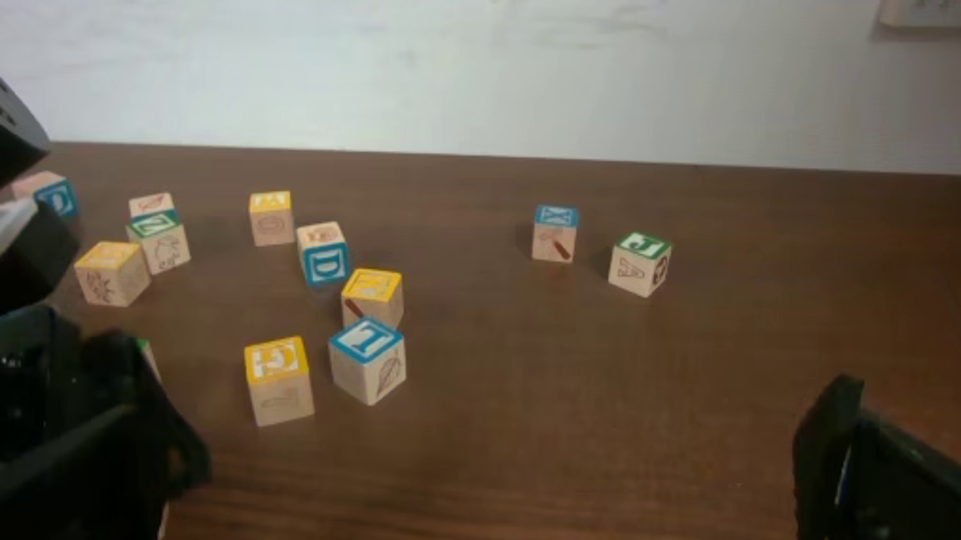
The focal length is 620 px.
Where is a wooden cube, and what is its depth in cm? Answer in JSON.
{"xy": [275, 359], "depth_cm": 32.3}
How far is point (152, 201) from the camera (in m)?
0.475
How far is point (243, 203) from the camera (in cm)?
54.4
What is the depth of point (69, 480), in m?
0.071
